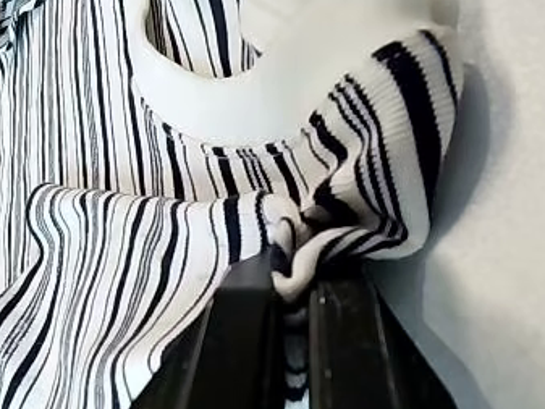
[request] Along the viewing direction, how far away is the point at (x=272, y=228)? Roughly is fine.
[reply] 10 cm
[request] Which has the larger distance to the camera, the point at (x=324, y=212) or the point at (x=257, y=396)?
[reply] the point at (x=324, y=212)
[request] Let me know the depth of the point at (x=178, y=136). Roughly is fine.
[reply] 15 cm
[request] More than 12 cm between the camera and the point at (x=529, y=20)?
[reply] no
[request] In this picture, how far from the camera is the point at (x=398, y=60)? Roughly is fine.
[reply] 8 cm
